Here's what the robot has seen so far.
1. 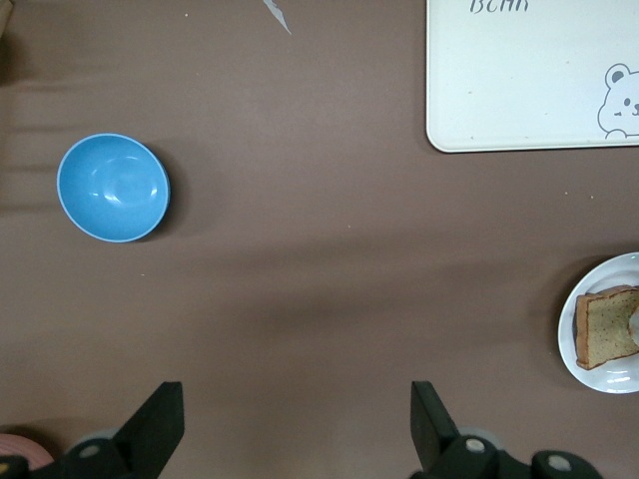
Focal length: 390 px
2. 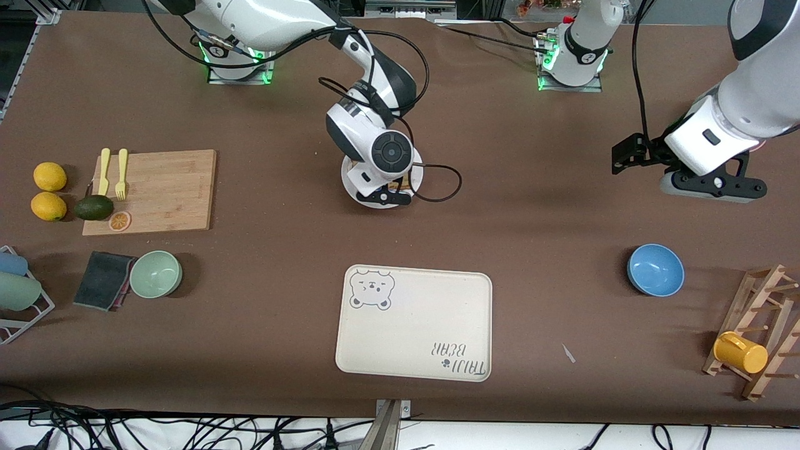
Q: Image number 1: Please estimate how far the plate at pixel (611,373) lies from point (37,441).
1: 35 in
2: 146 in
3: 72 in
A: 1
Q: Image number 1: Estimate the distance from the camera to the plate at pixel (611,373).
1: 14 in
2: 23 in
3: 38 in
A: 2
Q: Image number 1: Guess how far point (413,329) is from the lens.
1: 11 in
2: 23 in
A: 2
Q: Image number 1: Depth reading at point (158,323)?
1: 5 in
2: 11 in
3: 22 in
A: 3
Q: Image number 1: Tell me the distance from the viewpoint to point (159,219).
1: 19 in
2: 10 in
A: 1
